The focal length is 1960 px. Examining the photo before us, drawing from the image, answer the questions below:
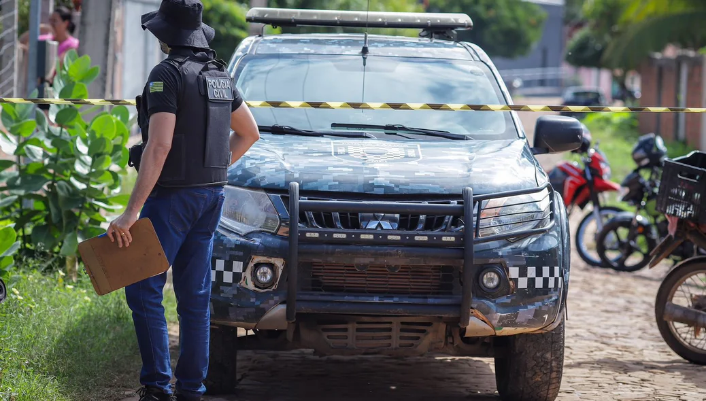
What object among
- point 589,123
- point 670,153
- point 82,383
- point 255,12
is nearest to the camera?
point 82,383

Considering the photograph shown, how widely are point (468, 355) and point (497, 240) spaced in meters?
0.97

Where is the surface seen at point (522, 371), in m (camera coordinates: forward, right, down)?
(9.67, 0.84, 0.85)

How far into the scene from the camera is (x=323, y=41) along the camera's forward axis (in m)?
12.2

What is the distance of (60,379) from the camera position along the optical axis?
9.53 metres

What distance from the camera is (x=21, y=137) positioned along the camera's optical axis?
1311 centimetres

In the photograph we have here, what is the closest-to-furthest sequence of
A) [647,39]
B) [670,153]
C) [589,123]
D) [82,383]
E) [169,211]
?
[169,211] < [82,383] < [670,153] < [647,39] < [589,123]

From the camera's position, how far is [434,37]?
13648mm

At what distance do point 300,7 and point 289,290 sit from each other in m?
34.4

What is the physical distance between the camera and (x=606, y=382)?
1128 centimetres

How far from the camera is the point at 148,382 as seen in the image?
8422 mm

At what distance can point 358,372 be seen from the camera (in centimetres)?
1152

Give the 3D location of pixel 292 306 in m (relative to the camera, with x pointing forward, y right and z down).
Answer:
(8.77, -0.27, 0.48)

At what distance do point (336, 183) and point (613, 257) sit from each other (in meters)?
12.6

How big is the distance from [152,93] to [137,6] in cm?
2219

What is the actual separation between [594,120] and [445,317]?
5454 centimetres

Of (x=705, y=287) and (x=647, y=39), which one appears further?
(x=647, y=39)

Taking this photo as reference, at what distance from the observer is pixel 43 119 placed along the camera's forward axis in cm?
1294

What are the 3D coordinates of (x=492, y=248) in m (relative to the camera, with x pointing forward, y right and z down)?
(8.94, 0.64, 0.22)

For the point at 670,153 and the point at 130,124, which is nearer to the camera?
the point at 130,124

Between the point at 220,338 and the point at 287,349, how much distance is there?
1.13 feet

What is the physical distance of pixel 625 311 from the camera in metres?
16.2
